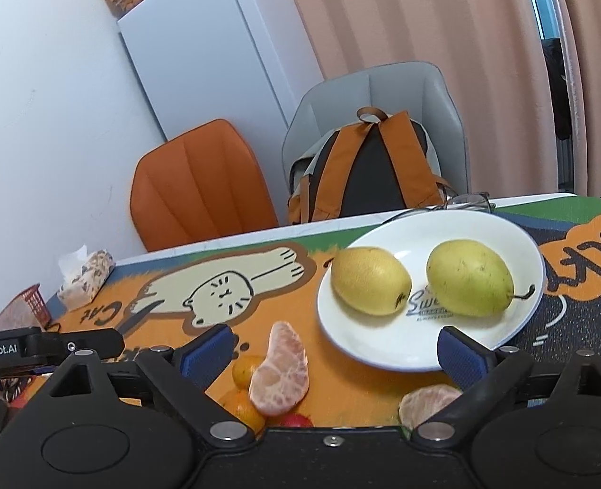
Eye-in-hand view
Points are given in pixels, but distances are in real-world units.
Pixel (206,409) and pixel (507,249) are 31.2 cm apart.
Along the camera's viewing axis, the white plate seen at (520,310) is 22.7 cm out.
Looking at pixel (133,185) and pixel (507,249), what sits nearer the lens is pixel (507,249).
